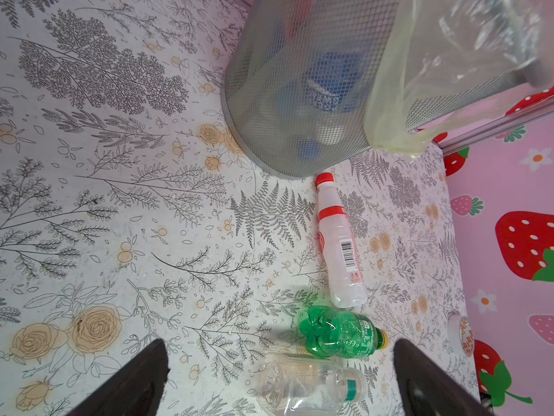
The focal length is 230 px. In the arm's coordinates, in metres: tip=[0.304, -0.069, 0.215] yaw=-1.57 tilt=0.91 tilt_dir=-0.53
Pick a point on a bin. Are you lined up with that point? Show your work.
Bin: at (284, 90)
Where the gripper would land if lowered straight down: (180, 314)
Error right in the image ≈ 0.054 m
Error up in the image ≈ 0.210 m
Image right, in the arm's axes = (cos(yaw), sin(yaw)) = (cos(-1.57), sin(-1.57)) = (0.001, -1.000)
Image up, in the arm's axes = (-sin(yaw), cos(yaw)) = (1.000, 0.001)
Move = error right × image right + error up × image up = 0.054 × (0.001, -1.000) + 0.210 × (1.000, 0.001) = (0.210, -0.054) m
Target = tip + move = (0.304, -0.069) + (0.210, -0.054) = (0.514, -0.123) m
Distance to move = √(0.210² + (-0.054)²) = 0.217 m
Lined up (within 0.02 m)? 0.217 ≥ 0.02, so no
